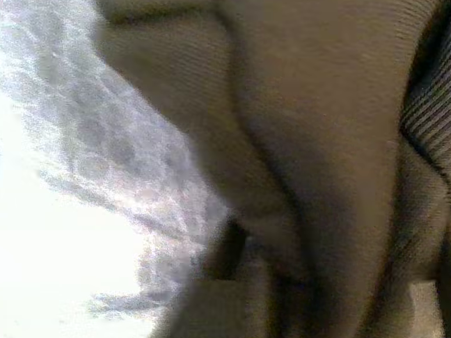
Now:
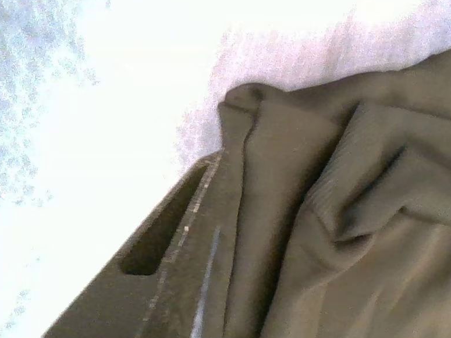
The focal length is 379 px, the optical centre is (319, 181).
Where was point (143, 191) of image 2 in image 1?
out of view
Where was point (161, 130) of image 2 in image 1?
out of view
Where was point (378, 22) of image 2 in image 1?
out of view
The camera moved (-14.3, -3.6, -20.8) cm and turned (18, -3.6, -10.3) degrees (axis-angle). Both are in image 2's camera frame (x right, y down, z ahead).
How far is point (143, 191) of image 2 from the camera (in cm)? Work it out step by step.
In image 1: out of view, so can't triangulate
Depth by eye ≈ 20.2 cm
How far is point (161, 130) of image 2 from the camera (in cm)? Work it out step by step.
In image 1: out of view, so can't triangulate
Depth by eye ≈ 20.3 cm
